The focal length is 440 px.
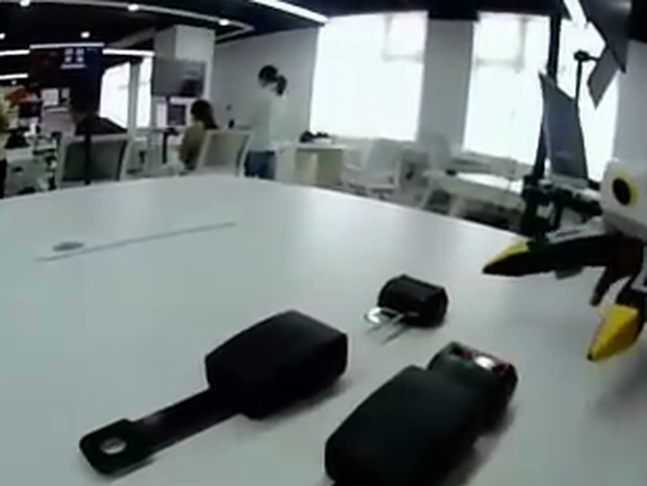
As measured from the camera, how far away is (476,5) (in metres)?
3.745

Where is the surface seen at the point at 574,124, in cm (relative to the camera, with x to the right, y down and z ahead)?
(60.9, -30.3, 93.1)

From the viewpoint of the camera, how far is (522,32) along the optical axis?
3518mm

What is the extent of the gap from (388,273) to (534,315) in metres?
0.162

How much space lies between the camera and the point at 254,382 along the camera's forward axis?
0.215 m

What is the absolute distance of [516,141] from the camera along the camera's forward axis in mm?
3620

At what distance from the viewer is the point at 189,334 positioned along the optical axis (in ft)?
1.001

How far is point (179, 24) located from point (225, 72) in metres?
0.999

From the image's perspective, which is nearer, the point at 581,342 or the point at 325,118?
the point at 581,342

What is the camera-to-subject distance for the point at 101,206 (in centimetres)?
73.3

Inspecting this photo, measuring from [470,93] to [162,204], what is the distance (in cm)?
381.7

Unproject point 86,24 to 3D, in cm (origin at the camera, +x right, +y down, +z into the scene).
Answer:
(-307.5, -306.5, 484.1)

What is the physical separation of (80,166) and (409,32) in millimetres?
3657

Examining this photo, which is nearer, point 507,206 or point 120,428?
point 120,428

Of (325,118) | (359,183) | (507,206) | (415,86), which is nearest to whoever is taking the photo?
(507,206)

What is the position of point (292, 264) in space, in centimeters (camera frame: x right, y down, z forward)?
(-3.4, 2.4, 48.0)

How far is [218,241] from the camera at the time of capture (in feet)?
1.786

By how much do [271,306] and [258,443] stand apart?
0.554ft

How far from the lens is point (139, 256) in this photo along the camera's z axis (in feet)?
1.540

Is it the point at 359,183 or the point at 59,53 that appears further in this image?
the point at 359,183

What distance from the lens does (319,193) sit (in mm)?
960

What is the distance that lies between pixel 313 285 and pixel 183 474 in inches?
10.18

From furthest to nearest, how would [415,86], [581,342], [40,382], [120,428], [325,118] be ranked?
[325,118] > [415,86] > [581,342] > [40,382] > [120,428]
